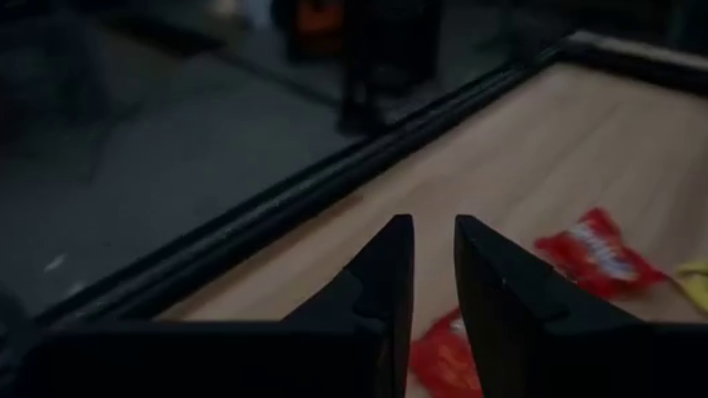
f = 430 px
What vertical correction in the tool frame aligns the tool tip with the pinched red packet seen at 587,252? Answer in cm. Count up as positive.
-12.6
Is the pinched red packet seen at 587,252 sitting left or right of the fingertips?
right
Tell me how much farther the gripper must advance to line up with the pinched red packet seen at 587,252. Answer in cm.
19.7
